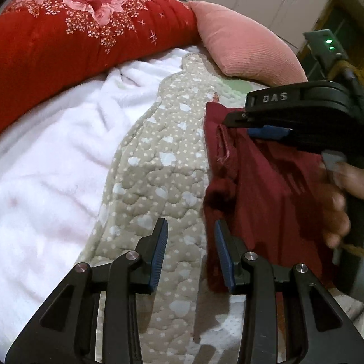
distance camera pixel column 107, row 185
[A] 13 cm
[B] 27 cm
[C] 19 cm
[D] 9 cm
[A] 13 cm

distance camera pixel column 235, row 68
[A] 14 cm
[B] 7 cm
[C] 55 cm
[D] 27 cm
[D] 27 cm

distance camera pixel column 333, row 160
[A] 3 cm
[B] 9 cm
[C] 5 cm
[B] 9 cm

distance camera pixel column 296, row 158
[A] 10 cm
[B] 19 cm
[B] 19 cm

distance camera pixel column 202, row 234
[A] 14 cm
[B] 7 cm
[A] 14 cm

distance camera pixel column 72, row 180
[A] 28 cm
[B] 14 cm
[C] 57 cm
[B] 14 cm

